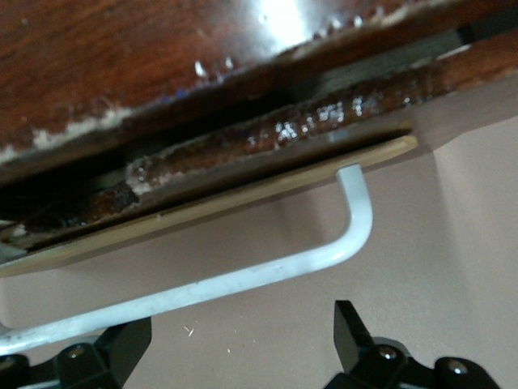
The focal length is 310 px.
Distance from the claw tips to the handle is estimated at 9.5 cm.
